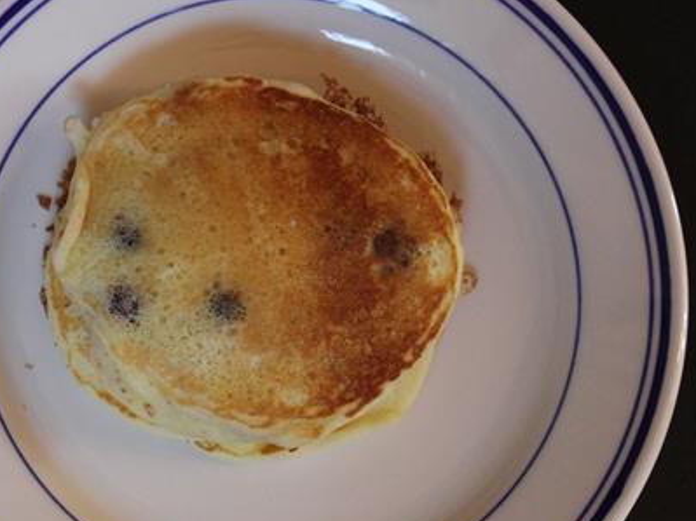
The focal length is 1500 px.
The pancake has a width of twelve centimetres.
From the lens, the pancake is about forty-two centimetres away.
